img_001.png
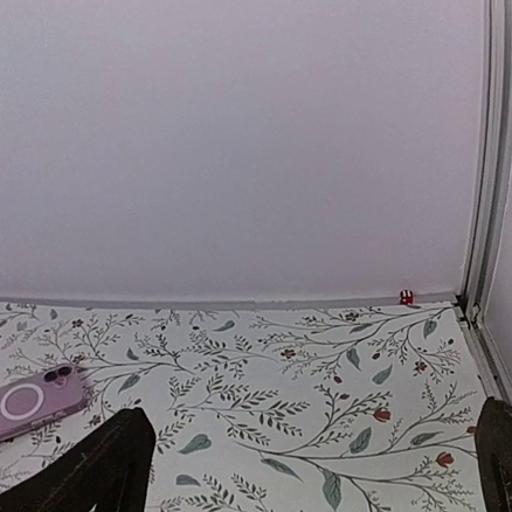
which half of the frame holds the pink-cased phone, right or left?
left

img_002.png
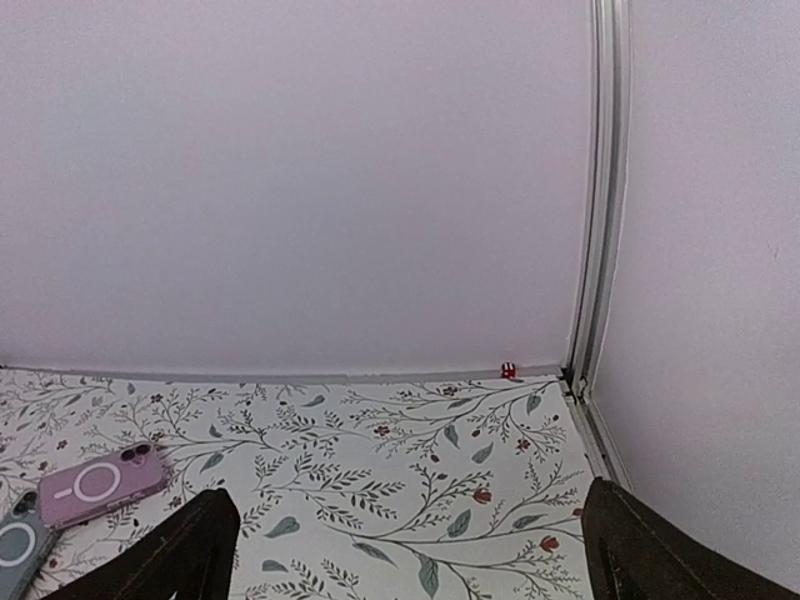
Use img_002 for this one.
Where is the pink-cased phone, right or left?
left

